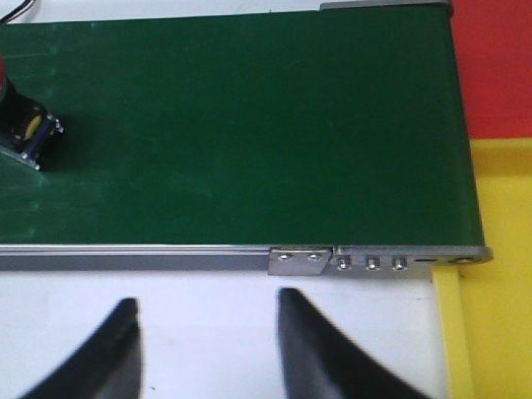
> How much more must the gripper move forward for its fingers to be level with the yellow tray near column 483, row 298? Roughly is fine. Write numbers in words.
Seventeen centimetres
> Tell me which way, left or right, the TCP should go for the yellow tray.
Right
